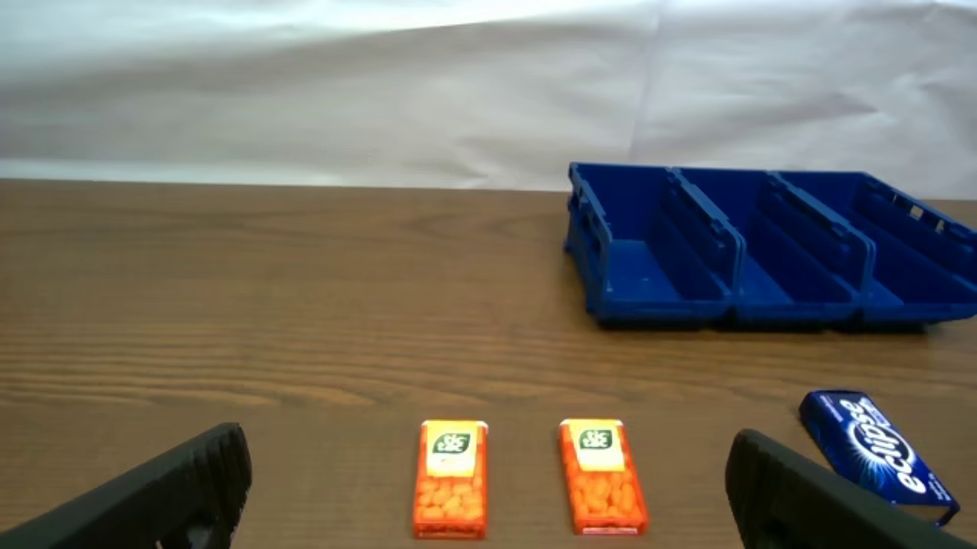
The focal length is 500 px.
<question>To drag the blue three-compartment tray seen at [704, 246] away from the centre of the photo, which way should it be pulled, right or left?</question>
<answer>right</answer>
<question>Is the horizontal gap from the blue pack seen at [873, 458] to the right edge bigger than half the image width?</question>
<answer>no</answer>
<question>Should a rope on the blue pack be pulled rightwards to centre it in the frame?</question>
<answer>no</answer>
